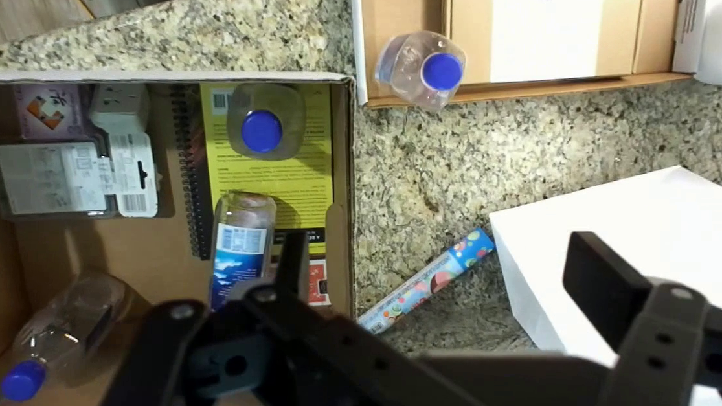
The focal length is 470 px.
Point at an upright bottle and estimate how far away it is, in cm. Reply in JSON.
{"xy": [265, 124], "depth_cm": 34.3}
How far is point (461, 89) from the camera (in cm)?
56.7
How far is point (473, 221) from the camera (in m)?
0.637
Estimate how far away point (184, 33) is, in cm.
52.9
